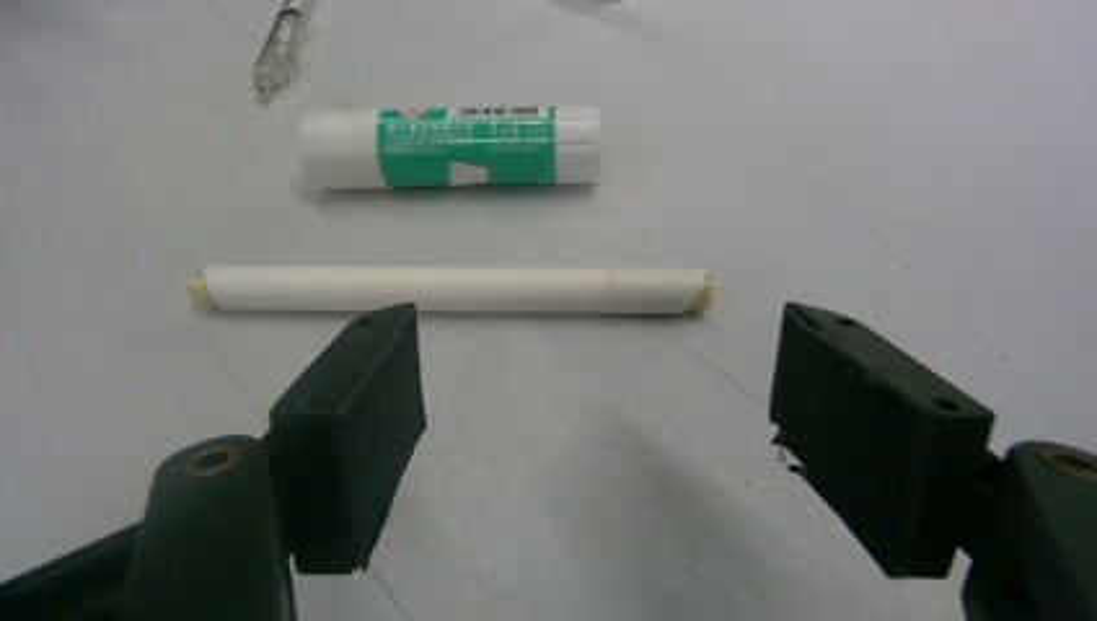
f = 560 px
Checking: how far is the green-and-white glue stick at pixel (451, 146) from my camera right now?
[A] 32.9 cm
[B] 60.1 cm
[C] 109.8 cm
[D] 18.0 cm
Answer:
D
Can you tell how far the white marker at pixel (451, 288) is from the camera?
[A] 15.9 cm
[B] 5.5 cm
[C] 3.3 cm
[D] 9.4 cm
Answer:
A
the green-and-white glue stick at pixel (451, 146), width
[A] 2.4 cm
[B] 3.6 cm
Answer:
A
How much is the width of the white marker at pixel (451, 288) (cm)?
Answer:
1.3 cm
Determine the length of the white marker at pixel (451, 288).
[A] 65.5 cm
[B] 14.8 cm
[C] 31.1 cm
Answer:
B
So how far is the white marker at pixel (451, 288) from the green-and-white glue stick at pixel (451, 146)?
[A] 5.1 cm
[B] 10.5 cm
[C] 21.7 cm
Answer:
A
